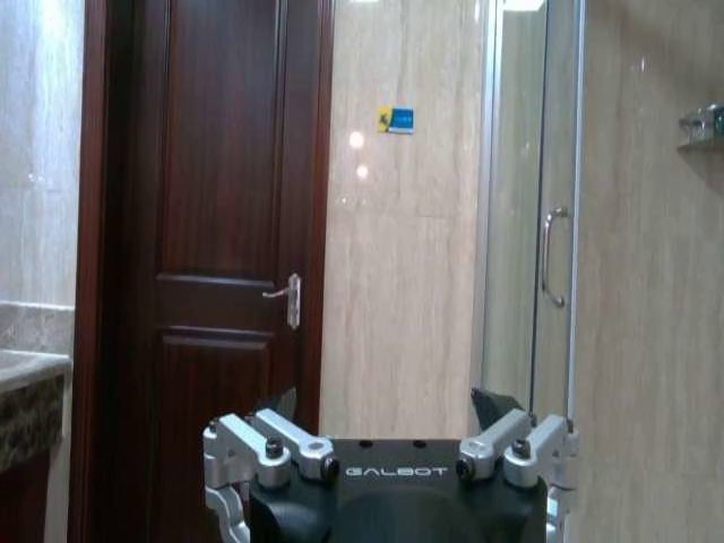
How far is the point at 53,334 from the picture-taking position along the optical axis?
1179mm

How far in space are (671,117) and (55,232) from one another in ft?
6.805

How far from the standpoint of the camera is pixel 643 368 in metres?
1.239

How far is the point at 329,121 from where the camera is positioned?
1.208 meters

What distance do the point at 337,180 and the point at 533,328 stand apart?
0.693 meters

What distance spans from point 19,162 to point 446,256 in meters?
1.423

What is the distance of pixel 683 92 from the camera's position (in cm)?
124.8

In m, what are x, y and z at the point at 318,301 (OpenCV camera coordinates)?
(-0.157, 0.062, 1.195)

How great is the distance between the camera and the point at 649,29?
122.9 centimetres

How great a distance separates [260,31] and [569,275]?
1176 mm

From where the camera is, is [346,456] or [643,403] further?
[643,403]

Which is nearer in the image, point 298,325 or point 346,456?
point 346,456

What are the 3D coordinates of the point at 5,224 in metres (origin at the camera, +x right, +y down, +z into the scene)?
(-1.183, -0.125, 1.199)

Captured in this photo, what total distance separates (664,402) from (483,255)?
72.5 centimetres

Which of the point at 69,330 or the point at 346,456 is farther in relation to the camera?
the point at 69,330

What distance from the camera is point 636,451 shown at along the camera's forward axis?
4.033ft

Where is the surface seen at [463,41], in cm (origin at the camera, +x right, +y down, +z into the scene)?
(32.3, -59.1, 123.4)

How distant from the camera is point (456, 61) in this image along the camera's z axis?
1235 millimetres

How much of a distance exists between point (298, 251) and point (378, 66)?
54.8cm

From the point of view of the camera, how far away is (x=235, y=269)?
4.293 ft

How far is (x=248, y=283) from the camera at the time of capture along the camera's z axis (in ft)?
4.292
